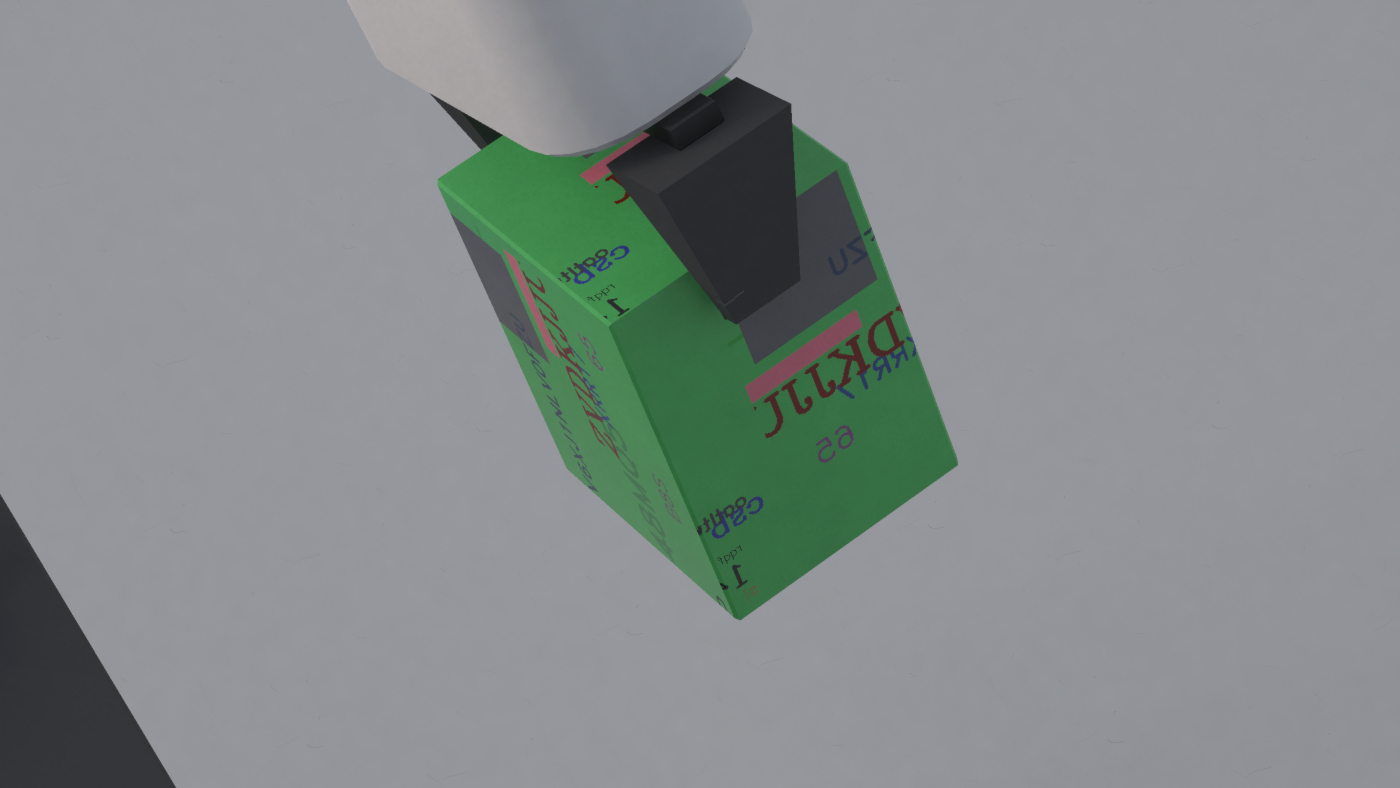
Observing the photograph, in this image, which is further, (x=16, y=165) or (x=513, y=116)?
(x=16, y=165)

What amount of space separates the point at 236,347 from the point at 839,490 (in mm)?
1961

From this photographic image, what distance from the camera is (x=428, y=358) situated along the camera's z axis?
2.898 meters

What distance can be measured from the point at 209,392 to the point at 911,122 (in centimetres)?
58.0

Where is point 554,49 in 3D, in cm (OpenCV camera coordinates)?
(-3.0, -7.2, 88.0)

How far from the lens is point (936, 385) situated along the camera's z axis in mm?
2883

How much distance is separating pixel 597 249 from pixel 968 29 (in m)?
2.289

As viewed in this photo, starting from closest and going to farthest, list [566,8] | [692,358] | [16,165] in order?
[566,8]
[692,358]
[16,165]

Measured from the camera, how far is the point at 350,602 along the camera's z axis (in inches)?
106.77

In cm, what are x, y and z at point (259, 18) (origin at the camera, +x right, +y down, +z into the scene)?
(-33.3, -28.4, 320.1)

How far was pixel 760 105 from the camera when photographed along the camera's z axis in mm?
896

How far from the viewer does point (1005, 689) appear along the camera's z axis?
2659 mm

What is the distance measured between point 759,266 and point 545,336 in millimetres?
74

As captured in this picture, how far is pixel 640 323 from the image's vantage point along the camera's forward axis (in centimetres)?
92.1

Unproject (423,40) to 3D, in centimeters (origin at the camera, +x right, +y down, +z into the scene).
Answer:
(-6.0, -7.7, 92.6)

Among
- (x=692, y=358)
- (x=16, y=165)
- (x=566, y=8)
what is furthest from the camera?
(x=16, y=165)

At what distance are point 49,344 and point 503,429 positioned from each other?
0.326 metres

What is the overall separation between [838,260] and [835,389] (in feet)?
0.109

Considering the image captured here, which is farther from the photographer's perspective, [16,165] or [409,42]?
[16,165]

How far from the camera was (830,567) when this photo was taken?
107.99 inches

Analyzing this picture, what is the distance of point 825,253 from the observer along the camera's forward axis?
941 millimetres

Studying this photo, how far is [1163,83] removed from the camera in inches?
124.09

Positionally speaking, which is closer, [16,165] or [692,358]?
[692,358]
